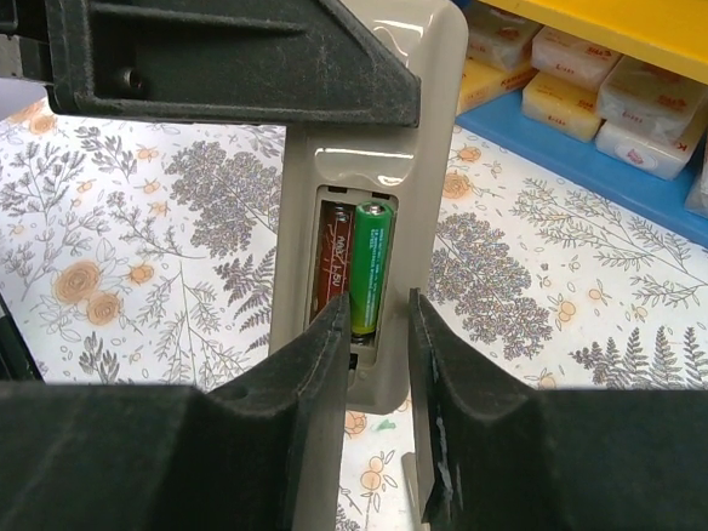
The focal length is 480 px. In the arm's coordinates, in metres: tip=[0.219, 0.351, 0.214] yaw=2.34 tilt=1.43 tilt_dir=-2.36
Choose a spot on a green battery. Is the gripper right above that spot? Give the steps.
Green battery: pixel (372, 215)
Going straight down, the gripper lands at: (380, 306)
Offset right in the picture ~ 0.000 m
Offset up in the picture ~ 0.015 m
Picture right, in the arm's axes = (cos(yaw), sin(yaw)) = (cos(2.34), sin(2.34)) = (-0.696, 0.718)
Picture up, in the arm's axes = (-sin(yaw), cos(yaw)) = (-0.718, -0.696)
Move = offset right * picture right + offset up * picture up = 0.000 * (-0.696, 0.718) + 0.015 * (-0.718, -0.696) = (-0.011, -0.010) m
New position = tip + move = (0.219, 0.351) + (-0.011, -0.010) = (0.208, 0.341) m
Length of the move = sqrt((-0.011)**2 + (-0.010)**2) = 0.015 m
Lined up (within 0.02 m)? 0.015 < 0.02, so yes
